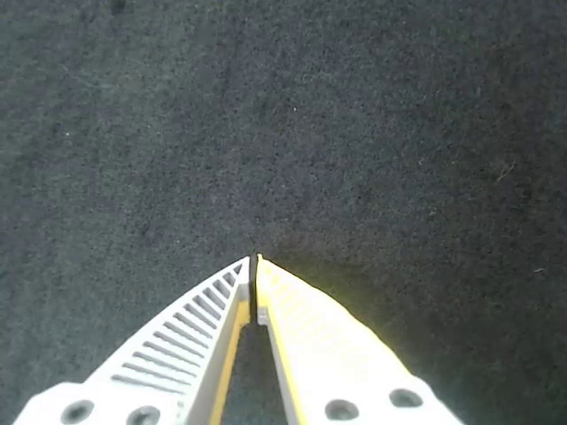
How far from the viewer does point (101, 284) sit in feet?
0.447

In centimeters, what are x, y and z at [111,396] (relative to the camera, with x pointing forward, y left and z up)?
(7.1, 2.9, -3.3)

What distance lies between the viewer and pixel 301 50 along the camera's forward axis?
0.139 metres

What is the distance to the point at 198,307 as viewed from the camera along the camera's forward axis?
0.331 feet

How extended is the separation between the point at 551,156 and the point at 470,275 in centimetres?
4.8

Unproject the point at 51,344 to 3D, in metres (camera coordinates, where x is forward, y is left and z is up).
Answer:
(0.135, 0.074, -0.046)

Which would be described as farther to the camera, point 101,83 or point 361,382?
point 101,83

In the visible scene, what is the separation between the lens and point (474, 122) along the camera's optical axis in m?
0.136

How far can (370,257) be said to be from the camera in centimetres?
13.4

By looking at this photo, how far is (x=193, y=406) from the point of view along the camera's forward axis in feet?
0.239

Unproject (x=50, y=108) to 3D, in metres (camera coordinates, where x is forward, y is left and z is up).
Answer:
(0.141, 0.078, 0.034)

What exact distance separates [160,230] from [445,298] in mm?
97

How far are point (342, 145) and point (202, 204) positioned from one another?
5.2 cm

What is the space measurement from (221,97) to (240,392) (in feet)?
0.324

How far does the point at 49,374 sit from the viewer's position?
0.442 ft

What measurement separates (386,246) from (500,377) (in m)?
0.055

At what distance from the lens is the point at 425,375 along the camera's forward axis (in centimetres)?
13.1

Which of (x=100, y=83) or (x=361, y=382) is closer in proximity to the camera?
(x=361, y=382)

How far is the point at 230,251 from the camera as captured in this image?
0.135m

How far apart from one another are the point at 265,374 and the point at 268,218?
5.1 centimetres

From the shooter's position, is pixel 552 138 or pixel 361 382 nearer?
pixel 361 382
